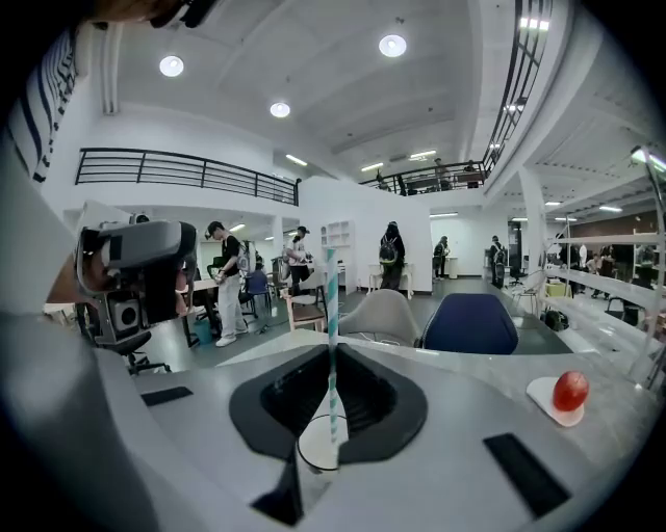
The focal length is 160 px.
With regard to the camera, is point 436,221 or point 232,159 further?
point 436,221

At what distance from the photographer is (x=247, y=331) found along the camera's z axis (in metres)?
1.964

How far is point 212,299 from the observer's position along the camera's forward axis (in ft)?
6.669

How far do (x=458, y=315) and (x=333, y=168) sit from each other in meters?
7.654

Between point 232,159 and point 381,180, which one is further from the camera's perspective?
point 381,180

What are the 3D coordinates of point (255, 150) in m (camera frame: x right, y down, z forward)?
(-2.391, -3.548, 3.817)

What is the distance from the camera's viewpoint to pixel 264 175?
4019 mm

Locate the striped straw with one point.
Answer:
[331,334]

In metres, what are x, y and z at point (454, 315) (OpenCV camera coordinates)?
(0.542, 0.220, 0.593)

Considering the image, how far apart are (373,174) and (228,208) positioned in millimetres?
7334

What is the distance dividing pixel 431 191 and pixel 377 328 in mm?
5267

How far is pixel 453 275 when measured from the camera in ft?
14.978

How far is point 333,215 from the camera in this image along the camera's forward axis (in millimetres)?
4239

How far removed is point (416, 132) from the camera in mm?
4632

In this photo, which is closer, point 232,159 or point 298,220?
point 232,159

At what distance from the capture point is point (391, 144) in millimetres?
5543

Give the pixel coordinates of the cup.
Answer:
(321, 449)

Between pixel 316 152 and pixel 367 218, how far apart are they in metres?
4.418

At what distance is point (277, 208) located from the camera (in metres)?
4.395
